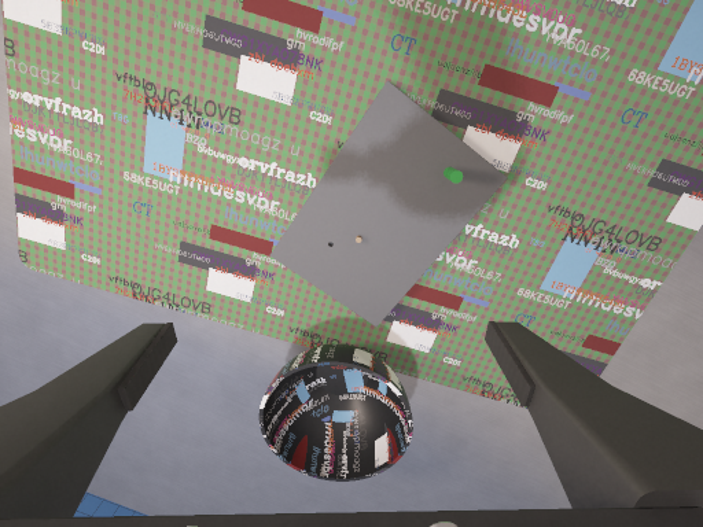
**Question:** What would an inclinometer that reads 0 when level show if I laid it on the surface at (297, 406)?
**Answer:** 54 degrees

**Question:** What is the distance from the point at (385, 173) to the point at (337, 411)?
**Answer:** 0.281 m

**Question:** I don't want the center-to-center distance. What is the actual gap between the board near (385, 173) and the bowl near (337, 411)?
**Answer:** 0.027 m

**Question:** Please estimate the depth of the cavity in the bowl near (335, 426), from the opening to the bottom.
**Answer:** 0.077 m

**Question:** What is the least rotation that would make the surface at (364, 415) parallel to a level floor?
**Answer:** 48 degrees

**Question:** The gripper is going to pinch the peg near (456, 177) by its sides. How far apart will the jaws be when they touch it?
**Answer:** 0.010 m

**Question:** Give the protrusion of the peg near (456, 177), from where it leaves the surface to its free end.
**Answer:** 0.031 m

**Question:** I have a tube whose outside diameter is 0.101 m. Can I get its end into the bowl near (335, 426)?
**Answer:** yes

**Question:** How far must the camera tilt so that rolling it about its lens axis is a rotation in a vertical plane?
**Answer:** 69 degrees

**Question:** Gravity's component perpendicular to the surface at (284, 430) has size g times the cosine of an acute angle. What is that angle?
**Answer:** 75 degrees

